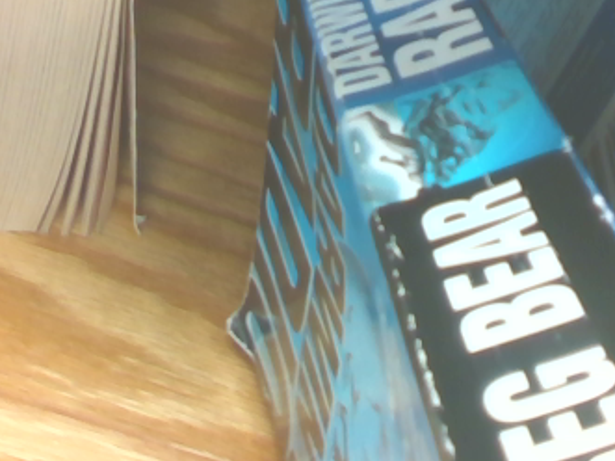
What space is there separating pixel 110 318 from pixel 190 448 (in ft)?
0.136

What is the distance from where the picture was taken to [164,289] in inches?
11.26

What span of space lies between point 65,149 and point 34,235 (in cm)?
2.8

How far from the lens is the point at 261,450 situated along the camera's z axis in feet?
0.838

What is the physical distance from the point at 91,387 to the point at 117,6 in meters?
0.086

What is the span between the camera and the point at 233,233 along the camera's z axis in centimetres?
30.8

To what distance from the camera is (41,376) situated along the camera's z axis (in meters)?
0.255

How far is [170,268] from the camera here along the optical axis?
0.958 ft

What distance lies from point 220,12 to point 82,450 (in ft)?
0.598

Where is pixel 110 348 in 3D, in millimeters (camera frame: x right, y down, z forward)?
(-47, 28, 267)

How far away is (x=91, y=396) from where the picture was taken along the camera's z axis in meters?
0.255

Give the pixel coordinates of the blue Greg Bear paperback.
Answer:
[480, 328]

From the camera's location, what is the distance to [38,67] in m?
0.254

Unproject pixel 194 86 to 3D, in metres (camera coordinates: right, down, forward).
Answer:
(-0.035, -0.045, 0.347)

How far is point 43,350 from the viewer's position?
260mm
